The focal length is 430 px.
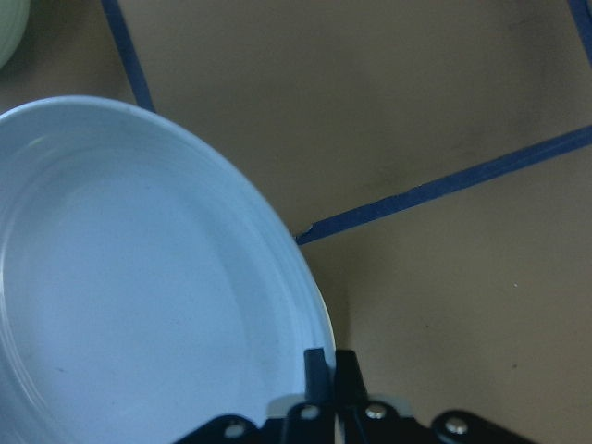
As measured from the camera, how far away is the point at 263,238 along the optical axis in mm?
166

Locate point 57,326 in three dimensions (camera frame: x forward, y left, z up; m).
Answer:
(0.197, 0.110, -0.048)

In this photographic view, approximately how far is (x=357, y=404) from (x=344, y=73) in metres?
0.18

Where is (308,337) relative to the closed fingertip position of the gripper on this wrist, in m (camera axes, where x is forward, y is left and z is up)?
(0.001, 0.008, 0.014)

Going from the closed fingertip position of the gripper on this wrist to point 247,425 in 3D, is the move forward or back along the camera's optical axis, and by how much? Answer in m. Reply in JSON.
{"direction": "back", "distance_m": 0.053}

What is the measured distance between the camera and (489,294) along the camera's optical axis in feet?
0.79

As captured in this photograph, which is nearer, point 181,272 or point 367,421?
point 367,421

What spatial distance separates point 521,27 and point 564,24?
22mm

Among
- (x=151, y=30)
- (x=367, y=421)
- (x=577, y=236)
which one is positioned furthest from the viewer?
(x=151, y=30)

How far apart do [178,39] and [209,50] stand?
0.067ft

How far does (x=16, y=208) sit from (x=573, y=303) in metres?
0.28

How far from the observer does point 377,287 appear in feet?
0.81

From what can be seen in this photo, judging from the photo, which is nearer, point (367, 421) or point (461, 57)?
point (367, 421)

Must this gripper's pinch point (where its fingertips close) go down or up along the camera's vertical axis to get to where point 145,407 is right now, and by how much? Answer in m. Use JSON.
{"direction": "down", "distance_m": 0.026}

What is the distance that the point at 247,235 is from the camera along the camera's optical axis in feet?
0.55

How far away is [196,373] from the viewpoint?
18.9cm

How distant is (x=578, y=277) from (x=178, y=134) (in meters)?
0.22

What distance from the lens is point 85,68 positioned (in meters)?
0.26

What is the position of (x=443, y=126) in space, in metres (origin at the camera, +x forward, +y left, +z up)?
(0.238, -0.081, 0.053)

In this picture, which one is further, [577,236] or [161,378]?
[577,236]

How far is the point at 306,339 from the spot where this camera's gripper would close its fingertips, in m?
0.02

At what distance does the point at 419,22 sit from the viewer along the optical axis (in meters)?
0.24

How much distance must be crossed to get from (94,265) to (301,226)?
0.367ft

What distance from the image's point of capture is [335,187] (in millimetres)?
248

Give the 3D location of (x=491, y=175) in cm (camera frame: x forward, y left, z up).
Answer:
(23.7, -10.6, 2.6)

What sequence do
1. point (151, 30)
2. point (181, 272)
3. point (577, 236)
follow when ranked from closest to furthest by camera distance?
point (181, 272) < point (577, 236) < point (151, 30)

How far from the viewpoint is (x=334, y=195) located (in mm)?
248
